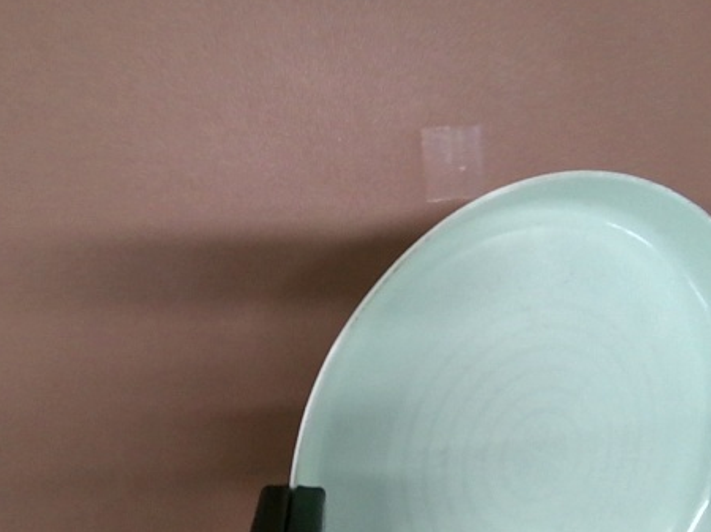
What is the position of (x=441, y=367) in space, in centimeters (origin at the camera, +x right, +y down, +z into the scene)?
(2.5, 3.0, 18.0)

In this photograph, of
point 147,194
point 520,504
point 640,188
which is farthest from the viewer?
point 147,194

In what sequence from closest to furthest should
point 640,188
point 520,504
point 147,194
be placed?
point 640,188 < point 520,504 < point 147,194

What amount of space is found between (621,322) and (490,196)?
0.064 m

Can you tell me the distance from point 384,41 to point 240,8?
0.057m

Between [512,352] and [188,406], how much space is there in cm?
14.1

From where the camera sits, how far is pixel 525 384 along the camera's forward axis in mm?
189

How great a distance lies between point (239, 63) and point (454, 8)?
0.282 ft

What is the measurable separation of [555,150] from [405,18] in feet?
0.262

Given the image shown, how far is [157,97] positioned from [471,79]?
12.4 centimetres

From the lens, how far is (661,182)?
0.258 metres

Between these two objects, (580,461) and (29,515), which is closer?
(580,461)

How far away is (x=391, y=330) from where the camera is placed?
173 mm

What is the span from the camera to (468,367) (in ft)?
0.600

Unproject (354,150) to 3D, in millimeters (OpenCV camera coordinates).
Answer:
(-1, -46, 247)

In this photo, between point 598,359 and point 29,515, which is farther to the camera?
point 29,515

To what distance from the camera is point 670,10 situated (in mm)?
249

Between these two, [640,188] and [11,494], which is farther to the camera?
[11,494]

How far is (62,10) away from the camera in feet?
0.758

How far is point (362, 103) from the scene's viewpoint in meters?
0.245

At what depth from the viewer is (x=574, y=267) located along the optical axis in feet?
0.611

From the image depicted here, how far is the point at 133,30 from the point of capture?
0.768 feet

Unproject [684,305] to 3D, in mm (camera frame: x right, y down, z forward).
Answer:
(105, 13, 198)
